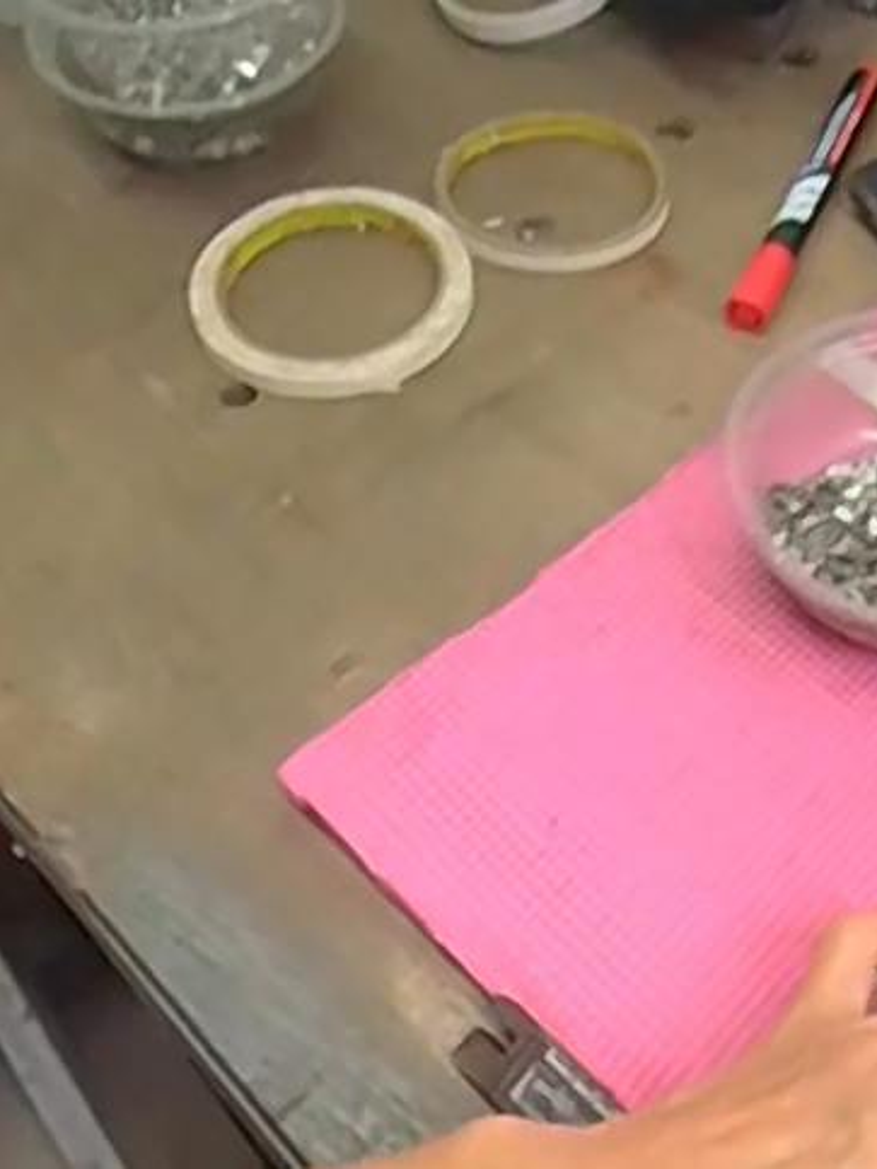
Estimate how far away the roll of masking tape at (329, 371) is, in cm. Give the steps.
Edges: (186, 292), (473, 292)
True span ≈ 10.2 cm
Span in pixels = 473 - 186 = 287 px
Focal length ≈ 1540 px
Distance = focal length × true span / span in pixels = 1540 × 10.2 / 287 = 54.7 cm
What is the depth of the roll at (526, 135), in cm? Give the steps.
Edges: (434, 192), (668, 192)
True span ≈ 8.8 cm
Span in pixels = 668 - 434 = 234 px
Distance = focal length × true span / span in pixels = 1540 × 8.8 / 234 = 57.9 cm
